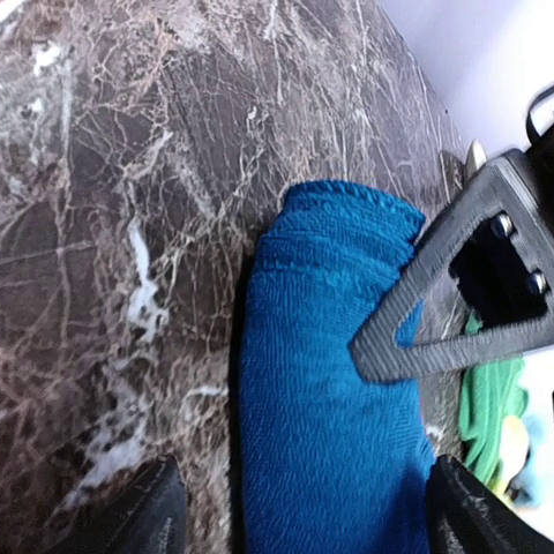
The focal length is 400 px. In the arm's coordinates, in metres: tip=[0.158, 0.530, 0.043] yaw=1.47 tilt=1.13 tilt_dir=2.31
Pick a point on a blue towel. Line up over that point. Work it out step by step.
Blue towel: at (339, 458)
Where the gripper would land: (293, 476)
Error right in the picture: about 0.009 m
Error up in the picture: about 0.004 m
Picture right, in the arm's axes = (cos(yaw), sin(yaw)) = (cos(1.47), sin(1.47)) = (0.101, 0.995)
Picture up, in the arm's axes = (-sin(yaw), cos(yaw)) = (-0.995, 0.101)
Move = error right * picture right + error up * picture up = 0.009 * (0.101, 0.995) + 0.004 * (-0.995, 0.101) = (-0.003, 0.009) m
New position = tip + move = (0.158, 0.530) + (-0.003, 0.009) = (0.155, 0.539) m
Distance to move = sqrt((-0.003)^2 + 0.009^2) = 0.009 m
Already lined up (within 0.02 m)? 0.009 < 0.02, so yes
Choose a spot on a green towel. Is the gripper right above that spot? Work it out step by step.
Green towel: at (493, 395)
Where the gripper would land: (293, 476)
Error right in the picture: about 0.275 m
Error up in the picture: about 0.014 m
Picture right, in the arm's axes = (cos(yaw), sin(yaw)) = (cos(1.47), sin(1.47)) = (0.101, 0.995)
Picture up, in the arm's axes = (-sin(yaw), cos(yaw)) = (-0.995, 0.101)
Move = error right * picture right + error up * picture up = 0.275 * (0.101, 0.995) + 0.014 * (-0.995, 0.101) = (0.014, 0.275) m
New position = tip + move = (0.158, 0.530) + (0.014, 0.275) = (0.172, 0.805) m
Distance to move = sqrt(0.014^2 + 0.275^2) = 0.275 m
Lined up (within 0.02 m)? 0.275 >= 0.02, so no
